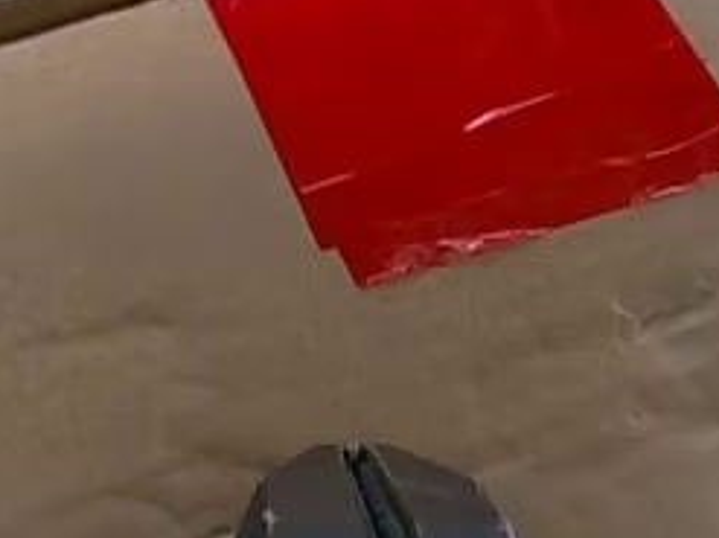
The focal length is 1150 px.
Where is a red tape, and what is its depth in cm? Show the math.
Pixel: (478, 71)
Endpoints: (271, 140), (669, 16)
Apparent size = √((669 - 271)² + (140 - 16)²) = 417 px
True size ≈ 4.5 cm
Distance = focal length · true size / apparent size = 1150 · 4.5 / 417 = 12.4 cm
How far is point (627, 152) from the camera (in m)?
0.115
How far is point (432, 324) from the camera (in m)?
0.109
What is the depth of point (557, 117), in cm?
11.7
